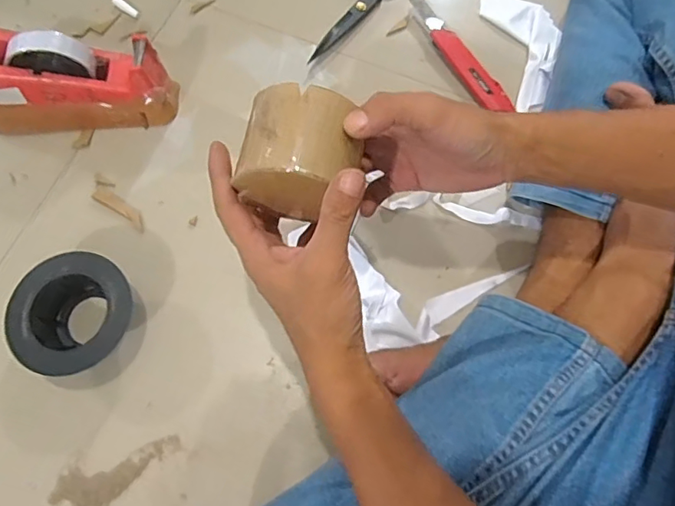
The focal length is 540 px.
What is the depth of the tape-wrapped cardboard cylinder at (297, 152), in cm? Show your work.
Opposite edges: (320, 87), (283, 217)
True size: about 9.5 cm
Size in the image = sqrt((320 - 283)^2 + (217 - 87)^2) = 135 px
Depth = focal length * true size / size in the image = 540 * 9.5 / 135 = 38.0 cm
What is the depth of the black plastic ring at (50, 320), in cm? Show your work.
Opposite edges: (4, 314), (133, 314)
True size: about 12.1 cm
Size in the image = 133 - 4 = 129 px
Depth = focal length * true size / size in the image = 540 * 12.1 / 129 = 50.7 cm
